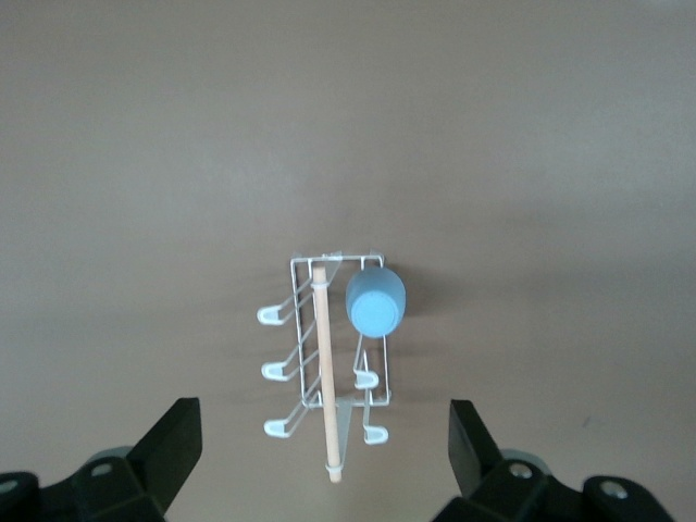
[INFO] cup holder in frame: Yes.
